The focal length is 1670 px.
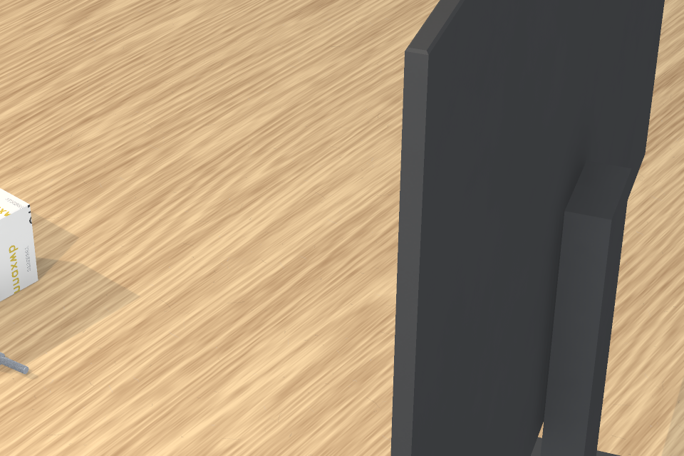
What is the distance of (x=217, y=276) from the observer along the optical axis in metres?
1.31

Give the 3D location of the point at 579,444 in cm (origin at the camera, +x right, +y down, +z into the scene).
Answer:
(13.6, 12.4, 95.4)

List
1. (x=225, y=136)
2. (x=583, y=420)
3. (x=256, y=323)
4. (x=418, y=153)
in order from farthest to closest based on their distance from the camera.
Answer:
(x=225, y=136), (x=256, y=323), (x=583, y=420), (x=418, y=153)

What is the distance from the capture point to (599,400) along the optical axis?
0.98 meters

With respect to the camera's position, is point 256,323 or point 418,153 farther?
point 256,323

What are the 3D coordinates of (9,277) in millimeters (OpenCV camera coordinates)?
(-254, 38, 1277)

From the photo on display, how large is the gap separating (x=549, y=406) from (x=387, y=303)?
34.9 centimetres

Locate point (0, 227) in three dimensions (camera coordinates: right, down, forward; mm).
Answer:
(-256, 0, 1250)

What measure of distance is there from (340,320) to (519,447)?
0.39 metres

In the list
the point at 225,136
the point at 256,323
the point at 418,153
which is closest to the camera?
the point at 418,153

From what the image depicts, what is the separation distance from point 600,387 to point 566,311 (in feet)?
0.28

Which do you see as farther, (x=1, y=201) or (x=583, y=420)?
(x=1, y=201)

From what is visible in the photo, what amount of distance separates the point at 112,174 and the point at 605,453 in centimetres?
52.8

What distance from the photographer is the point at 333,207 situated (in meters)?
1.40

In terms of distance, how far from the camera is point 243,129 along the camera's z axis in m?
1.51

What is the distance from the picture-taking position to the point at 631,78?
3.469 feet

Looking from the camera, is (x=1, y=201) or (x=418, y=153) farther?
(x=1, y=201)

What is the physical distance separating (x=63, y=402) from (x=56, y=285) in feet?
0.48

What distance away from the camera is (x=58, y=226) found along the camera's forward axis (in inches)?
53.92

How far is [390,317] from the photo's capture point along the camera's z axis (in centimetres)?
126.8

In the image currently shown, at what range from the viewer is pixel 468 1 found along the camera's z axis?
574 millimetres

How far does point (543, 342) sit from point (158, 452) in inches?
13.47

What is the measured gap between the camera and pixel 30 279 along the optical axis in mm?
1296
